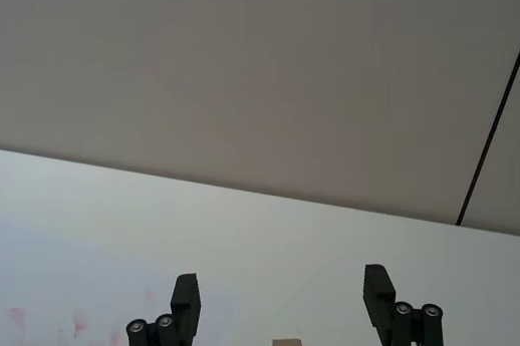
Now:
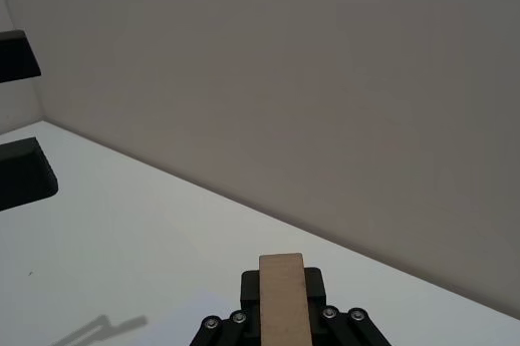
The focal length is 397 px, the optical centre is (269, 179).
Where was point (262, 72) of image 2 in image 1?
[3, 28]
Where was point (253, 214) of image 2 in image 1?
[29, 156]
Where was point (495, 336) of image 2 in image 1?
[206, 194]
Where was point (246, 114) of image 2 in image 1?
[0, 68]
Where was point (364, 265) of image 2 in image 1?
[122, 172]
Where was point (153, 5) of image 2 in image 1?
out of view
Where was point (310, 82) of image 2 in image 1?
[43, 32]
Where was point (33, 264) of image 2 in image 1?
out of view
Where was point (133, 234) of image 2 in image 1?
out of view
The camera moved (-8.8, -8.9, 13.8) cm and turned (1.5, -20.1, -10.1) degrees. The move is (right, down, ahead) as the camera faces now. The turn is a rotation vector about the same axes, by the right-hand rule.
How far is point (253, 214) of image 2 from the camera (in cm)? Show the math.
Match in image 1: (29, 156)
Lens distortion: small
With the camera's turn undone = (29, 156) rotated by (-1.5, 20.1, 10.1) degrees = (197, 144)
Disparity in y = 144 - 214 = -70 px
Pixels from centre = 144 - 179 = -35 px
Depth = (focal length · move down - pixels from centre · move ahead) / disparity = (397 · (-8.9) - (-35) · 13.8) / (-70) = (-3533.3 - (-483)) / (-70) = -3050.3 / (-70) = 43.6 cm
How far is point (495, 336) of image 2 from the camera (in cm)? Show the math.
Match in image 1: (206, 194)
Lens distortion: small
With the camera's turn undone = (206, 194) rotated by (-1.5, 20.1, 10.1) degrees = (343, 206)
Disparity in x = 343 - 495 = -152 px
Pixels from centre = 343 - 269 = 74 px
Depth = (focal length · move right - pixels from centre · move ahead) / disparity = (397 · (-8.8) - 74 · 13.8) / (-152) = (-3493.6 - 1021.2) / (-152) = -4514.8 / (-152) = 29.7 cm
